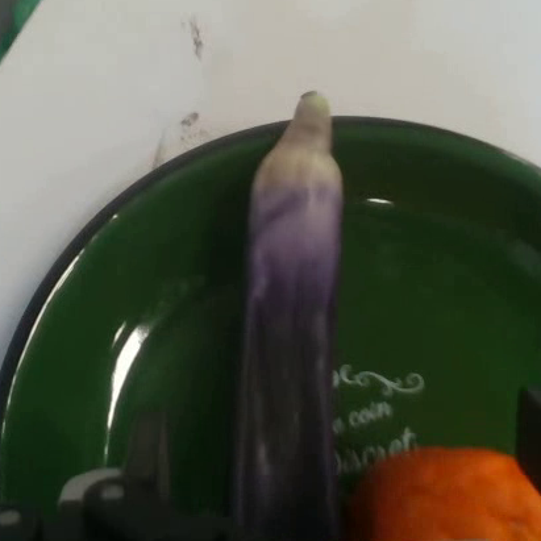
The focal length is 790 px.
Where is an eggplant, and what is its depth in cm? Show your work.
Position in the image: (283, 463)
Edges: (244, 323), (334, 324)
Size in the image = √((334 - 244)² + (324 - 323)²) = 90 px
Real size ≈ 2.6 cm
Depth = focal length × real size / size in the image = 790 × 2.6 / 90 = 22.8 cm
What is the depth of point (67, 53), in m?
0.30
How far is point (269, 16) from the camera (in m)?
0.31
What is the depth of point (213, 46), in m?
0.30
